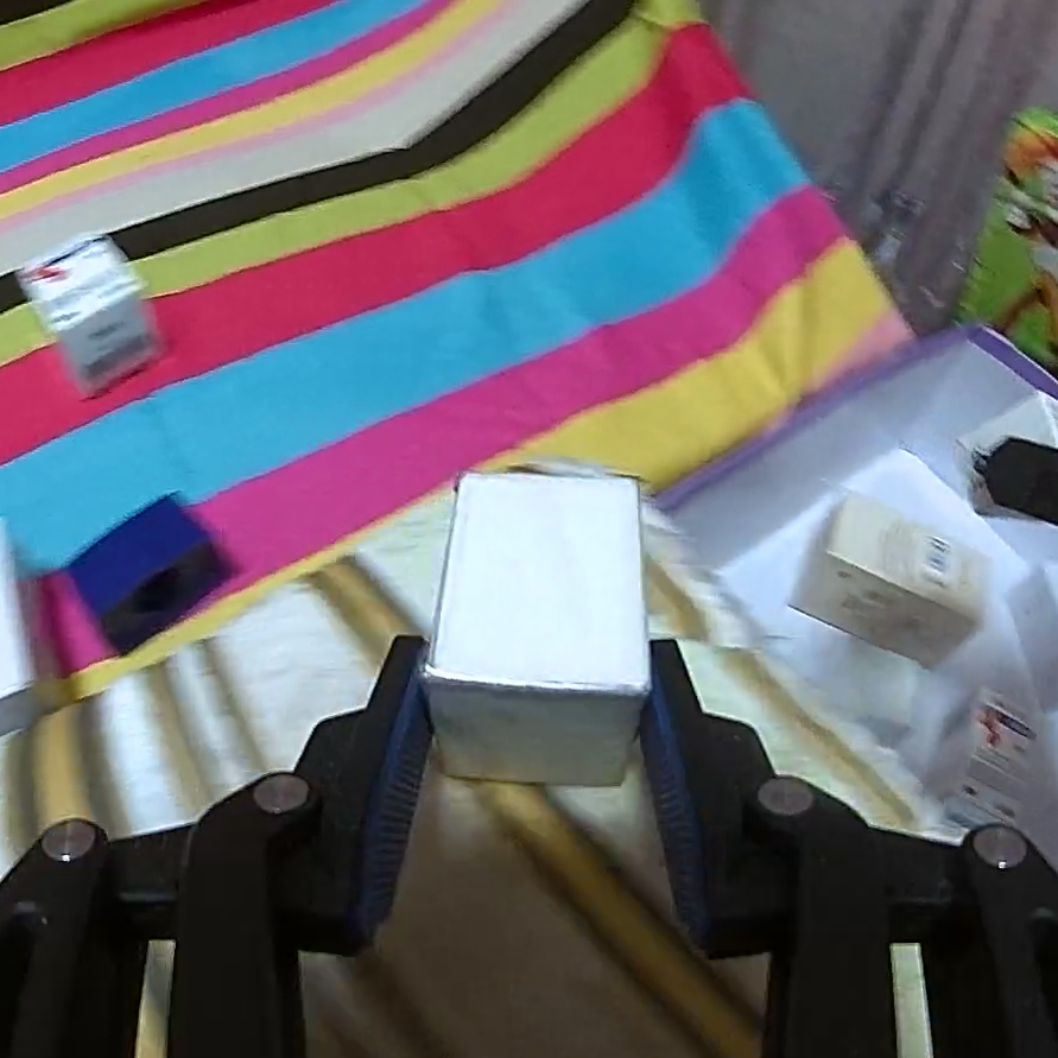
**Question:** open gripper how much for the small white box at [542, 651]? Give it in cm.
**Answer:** Somewhere near 3.3 centimetres.

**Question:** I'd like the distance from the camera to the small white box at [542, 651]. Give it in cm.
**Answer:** I'd say 10.7 centimetres.

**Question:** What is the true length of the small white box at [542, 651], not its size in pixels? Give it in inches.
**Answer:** I make the small white box at [542, 651] about 2.2 inches.

